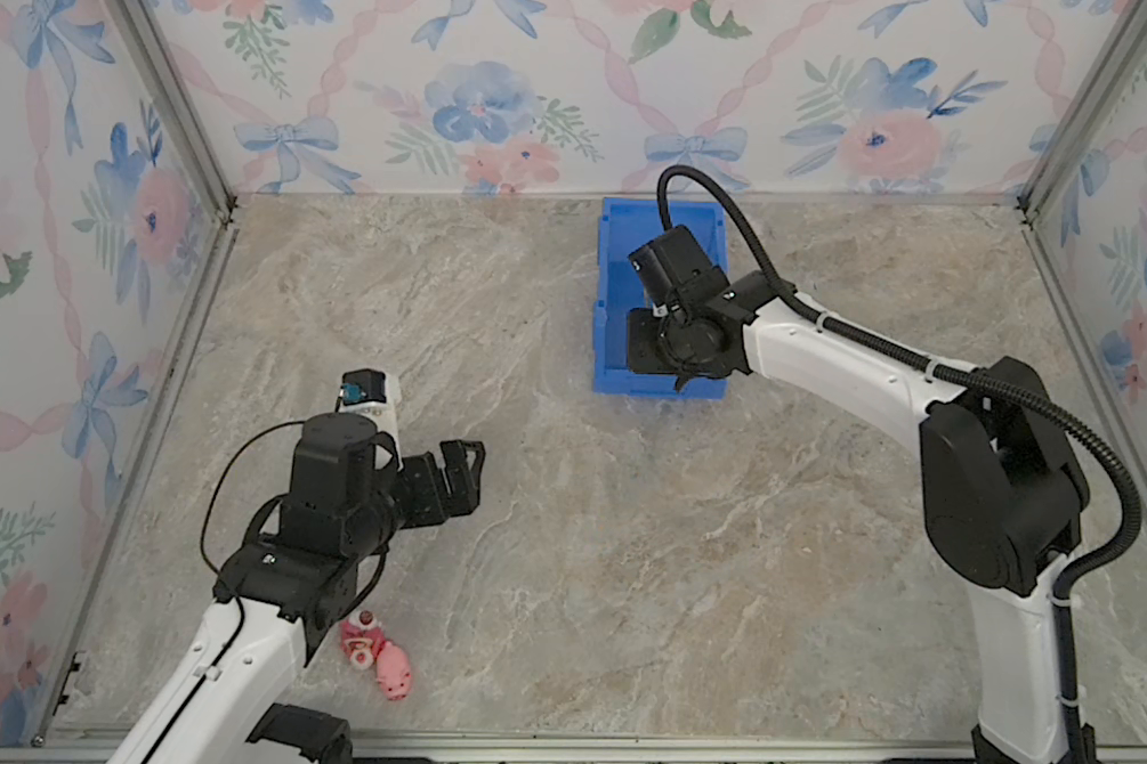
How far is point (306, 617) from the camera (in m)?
0.57
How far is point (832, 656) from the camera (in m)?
0.84
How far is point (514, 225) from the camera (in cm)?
119.7
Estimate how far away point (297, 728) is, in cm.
67.0
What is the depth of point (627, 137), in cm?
118.2
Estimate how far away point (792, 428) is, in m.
1.00
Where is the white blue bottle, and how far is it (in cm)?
(366, 391), 74.3 cm
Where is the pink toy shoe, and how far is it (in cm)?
(361, 639), 80.6 cm
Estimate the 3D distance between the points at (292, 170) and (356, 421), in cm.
66.1
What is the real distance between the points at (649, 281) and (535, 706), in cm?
42.0
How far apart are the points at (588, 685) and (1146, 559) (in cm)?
60.5
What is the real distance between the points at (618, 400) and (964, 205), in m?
0.60
